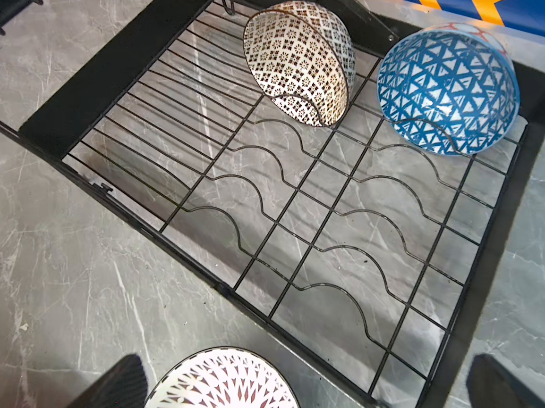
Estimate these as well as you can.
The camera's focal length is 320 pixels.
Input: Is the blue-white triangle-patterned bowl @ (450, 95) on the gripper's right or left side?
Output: Right.
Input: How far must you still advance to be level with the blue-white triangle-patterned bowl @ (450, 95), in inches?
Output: 10.1 inches.
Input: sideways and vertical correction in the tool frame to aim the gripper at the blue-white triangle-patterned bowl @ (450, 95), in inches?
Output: Right by 5.5 inches, up by 0.9 inches.
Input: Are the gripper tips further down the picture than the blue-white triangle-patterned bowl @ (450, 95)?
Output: Yes.
